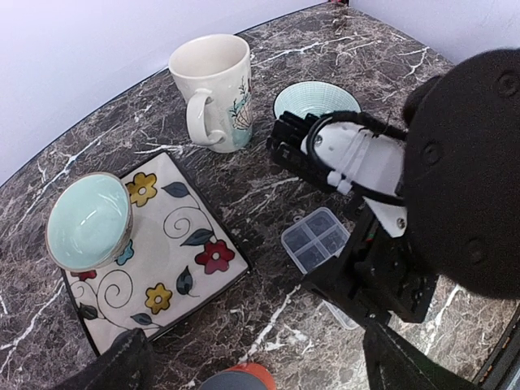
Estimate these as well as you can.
The gap between the jaw tips and the square flowered tray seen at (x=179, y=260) is about 22.6 cm.
I need to move sideways to line up with the bowl seen at (x=89, y=225), and the move is 20.2 cm left.
The distance from the camera to the bowl seen at (x=89, y=225) comes out to 29.9 cm.
